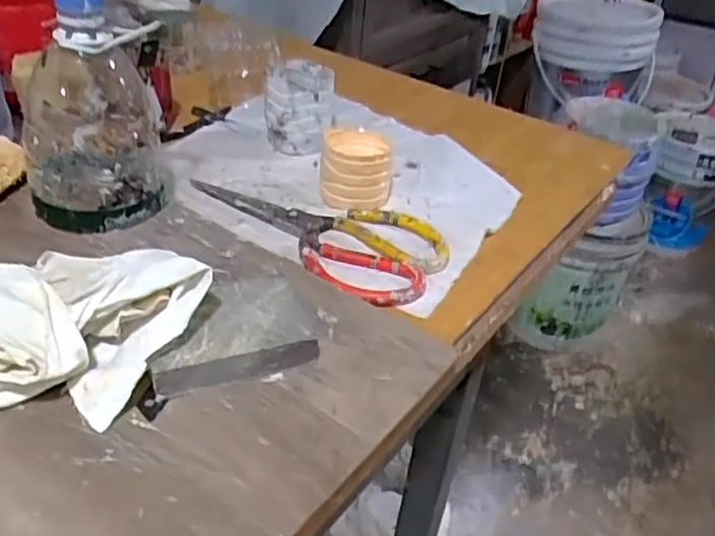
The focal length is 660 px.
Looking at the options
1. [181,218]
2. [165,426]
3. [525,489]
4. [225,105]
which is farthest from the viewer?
[525,489]

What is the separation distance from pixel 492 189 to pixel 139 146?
313mm

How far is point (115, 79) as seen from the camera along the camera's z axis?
489mm

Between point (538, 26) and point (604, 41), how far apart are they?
0.151 meters

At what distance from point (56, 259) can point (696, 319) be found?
185.3 cm

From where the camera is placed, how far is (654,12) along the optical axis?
1.508 metres

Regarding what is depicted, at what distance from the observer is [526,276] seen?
53.3cm

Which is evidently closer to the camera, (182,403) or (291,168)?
(182,403)

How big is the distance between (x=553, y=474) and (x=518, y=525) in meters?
0.159

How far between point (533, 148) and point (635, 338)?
1.259 m

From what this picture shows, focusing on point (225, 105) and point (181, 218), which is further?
point (225, 105)

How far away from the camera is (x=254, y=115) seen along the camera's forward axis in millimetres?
697

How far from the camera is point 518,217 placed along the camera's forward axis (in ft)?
2.000

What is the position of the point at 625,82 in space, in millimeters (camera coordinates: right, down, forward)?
(624, -432, 1551)

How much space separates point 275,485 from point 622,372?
1.502 metres

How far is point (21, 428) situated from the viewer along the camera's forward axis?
1.183ft

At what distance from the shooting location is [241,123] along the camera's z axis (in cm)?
70.0

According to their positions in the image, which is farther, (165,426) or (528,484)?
(528,484)

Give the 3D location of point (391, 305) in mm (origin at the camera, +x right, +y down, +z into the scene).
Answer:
(25, 27, 486)

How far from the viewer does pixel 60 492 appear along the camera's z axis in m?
0.331

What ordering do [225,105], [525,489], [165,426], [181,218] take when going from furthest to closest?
[525,489] > [225,105] > [181,218] > [165,426]

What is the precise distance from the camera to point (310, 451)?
367 millimetres

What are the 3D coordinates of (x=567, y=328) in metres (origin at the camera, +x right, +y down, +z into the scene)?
(0.513, 0.148, 1.626)
